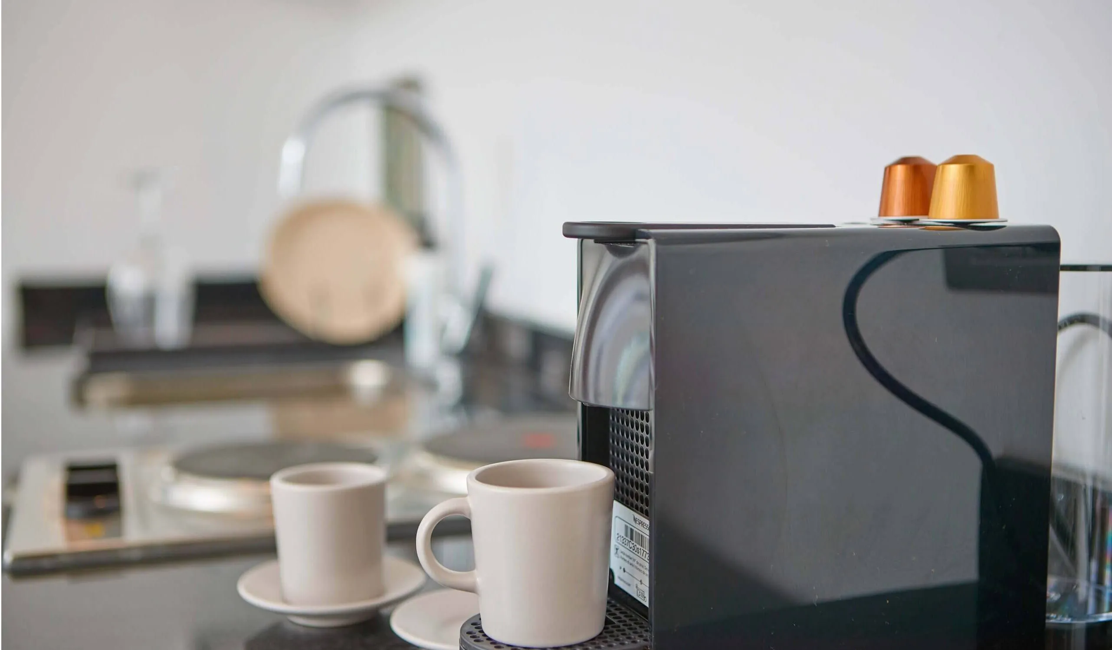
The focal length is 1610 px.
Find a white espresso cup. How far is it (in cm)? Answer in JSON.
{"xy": [329, 532], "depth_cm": 81.5}
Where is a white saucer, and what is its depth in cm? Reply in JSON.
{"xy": [329, 615], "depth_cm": 82.2}
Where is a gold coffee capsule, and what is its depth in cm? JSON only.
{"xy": [964, 189], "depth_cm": 75.3}
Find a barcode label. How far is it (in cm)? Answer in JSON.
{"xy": [629, 552], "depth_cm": 72.0}
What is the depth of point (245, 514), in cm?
105.2
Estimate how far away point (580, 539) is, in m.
0.69
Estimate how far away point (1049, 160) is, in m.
0.88
